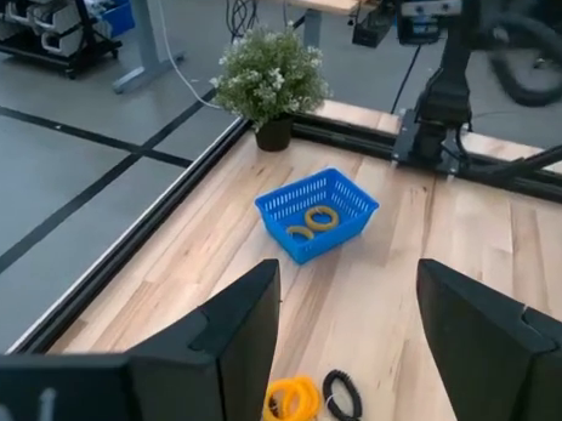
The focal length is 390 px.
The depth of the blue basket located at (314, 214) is 0.63 meters.
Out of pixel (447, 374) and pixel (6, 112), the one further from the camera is pixel (6, 112).
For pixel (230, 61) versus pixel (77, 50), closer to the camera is pixel (230, 61).
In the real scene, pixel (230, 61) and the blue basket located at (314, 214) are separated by 0.29 meters, point to point.
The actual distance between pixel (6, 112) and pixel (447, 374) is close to 2.96 meters.
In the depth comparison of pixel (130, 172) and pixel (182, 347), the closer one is pixel (182, 347).
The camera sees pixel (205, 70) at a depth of 2.97 meters.
